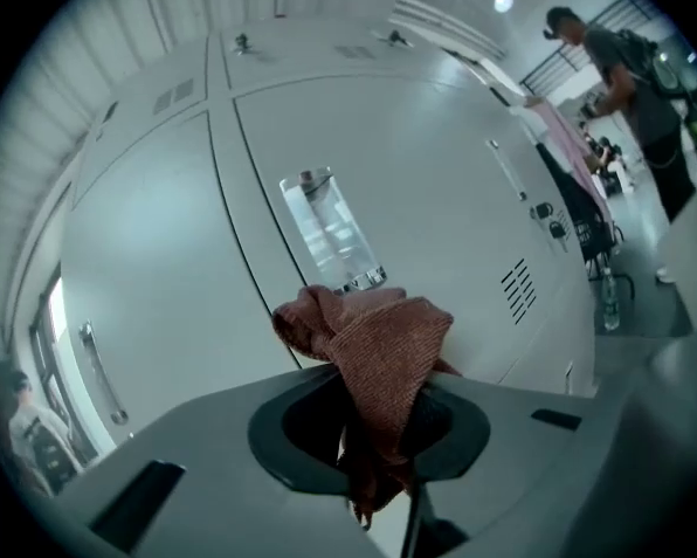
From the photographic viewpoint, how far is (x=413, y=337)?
7.2 cm

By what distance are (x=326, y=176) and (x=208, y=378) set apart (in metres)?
0.18

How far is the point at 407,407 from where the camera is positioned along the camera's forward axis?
0.201 ft

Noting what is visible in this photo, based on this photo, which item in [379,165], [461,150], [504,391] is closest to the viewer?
[504,391]

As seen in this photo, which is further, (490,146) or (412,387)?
(490,146)

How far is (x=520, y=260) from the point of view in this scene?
0.17m

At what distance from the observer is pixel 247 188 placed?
0.402ft

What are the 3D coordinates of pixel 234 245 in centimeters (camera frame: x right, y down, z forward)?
(-8.4, -2.5, 11.7)

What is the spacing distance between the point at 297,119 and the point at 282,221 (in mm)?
114

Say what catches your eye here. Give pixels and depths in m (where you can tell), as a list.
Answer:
- handle [508,172]: 0.185 m
- reddish-brown cloth [375,357]: 0.072 m
- person [633,88]

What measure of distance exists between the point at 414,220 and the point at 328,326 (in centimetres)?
11.4

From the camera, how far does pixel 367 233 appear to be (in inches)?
5.32

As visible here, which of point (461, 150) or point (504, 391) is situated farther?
point (461, 150)

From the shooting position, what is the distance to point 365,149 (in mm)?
144

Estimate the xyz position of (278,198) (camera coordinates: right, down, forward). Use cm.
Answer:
(-5.4, -6.2, 12.6)

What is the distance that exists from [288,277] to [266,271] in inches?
0.65

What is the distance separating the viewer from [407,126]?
15.7cm

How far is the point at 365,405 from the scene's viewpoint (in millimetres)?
68
